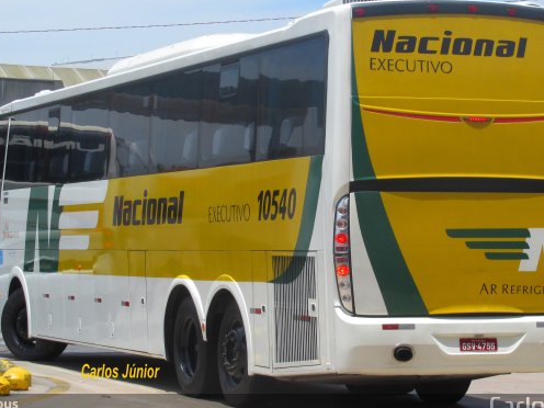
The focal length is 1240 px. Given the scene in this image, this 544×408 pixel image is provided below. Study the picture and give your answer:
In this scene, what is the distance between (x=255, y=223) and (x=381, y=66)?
211 cm

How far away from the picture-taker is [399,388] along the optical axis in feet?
44.0

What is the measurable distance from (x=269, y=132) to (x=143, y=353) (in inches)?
154

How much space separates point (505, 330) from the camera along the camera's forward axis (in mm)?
10309

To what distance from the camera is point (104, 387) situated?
13966mm

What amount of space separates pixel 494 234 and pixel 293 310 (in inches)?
73.3

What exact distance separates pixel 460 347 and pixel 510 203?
51.0 inches

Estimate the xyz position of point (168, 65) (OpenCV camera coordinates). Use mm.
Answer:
(-1146, -1535, 13729)

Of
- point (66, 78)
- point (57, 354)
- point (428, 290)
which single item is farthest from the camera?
point (66, 78)

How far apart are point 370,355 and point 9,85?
40913 mm

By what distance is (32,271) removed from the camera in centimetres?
1724

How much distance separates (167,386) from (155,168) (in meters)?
2.51

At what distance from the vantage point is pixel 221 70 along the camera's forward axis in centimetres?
1255

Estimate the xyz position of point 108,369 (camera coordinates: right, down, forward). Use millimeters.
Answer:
(-2149, 2164, 16282)

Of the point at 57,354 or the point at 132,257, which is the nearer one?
the point at 132,257

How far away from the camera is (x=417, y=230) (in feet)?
33.5

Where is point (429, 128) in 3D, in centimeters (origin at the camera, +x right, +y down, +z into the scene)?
(131, -62, 1027)

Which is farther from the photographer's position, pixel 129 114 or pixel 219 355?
pixel 129 114

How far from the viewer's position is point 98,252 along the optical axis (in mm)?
15204

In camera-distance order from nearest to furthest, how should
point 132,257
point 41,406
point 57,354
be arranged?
point 41,406
point 132,257
point 57,354

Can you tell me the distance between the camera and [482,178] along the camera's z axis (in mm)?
10382

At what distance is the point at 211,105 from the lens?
12.7 metres

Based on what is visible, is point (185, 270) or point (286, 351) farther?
point (185, 270)
